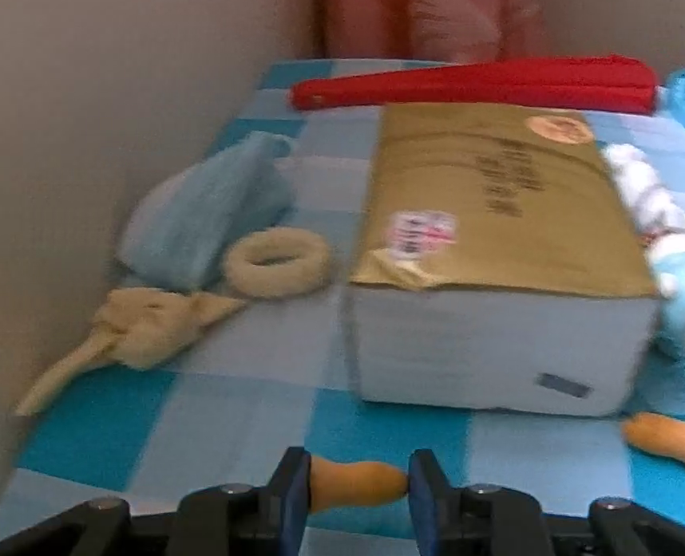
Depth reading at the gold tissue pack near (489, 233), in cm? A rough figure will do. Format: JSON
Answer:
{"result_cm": 18}
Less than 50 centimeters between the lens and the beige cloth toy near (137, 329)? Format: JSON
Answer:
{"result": true}
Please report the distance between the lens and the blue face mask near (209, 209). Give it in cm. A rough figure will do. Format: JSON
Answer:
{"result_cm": 27}
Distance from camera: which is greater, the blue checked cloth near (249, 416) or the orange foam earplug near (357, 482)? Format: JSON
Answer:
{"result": "blue checked cloth"}
